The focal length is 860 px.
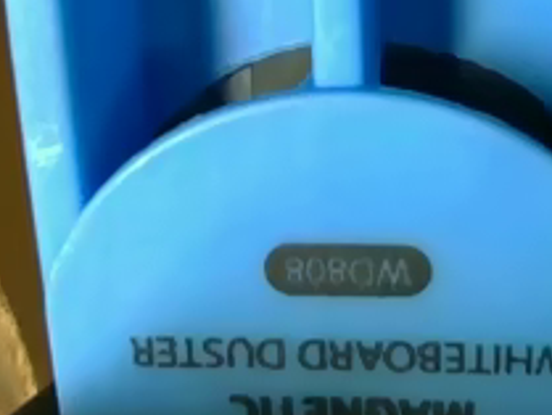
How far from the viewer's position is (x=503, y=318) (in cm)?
7.2

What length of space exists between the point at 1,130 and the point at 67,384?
6.0 centimetres

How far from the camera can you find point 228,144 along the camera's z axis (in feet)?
0.23

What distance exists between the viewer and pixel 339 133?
6.9cm

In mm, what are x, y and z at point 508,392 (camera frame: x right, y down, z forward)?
(20, 16, 74)

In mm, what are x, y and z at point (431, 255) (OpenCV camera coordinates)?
(13, 4, 71)

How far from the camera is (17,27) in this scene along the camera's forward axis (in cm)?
7.3

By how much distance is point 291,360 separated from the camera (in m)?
0.08

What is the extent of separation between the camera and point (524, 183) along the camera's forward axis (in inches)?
2.68

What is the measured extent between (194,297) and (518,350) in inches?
1.10

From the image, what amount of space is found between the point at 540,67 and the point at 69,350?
0.162 ft

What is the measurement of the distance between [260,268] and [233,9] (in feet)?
0.08

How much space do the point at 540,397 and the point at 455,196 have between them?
19 millimetres

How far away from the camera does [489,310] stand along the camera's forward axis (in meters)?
0.07

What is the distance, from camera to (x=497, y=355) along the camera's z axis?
0.07 m

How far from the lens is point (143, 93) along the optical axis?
3.21 inches

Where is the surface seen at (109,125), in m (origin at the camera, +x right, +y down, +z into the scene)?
(-0.015, -0.007, 0.078)
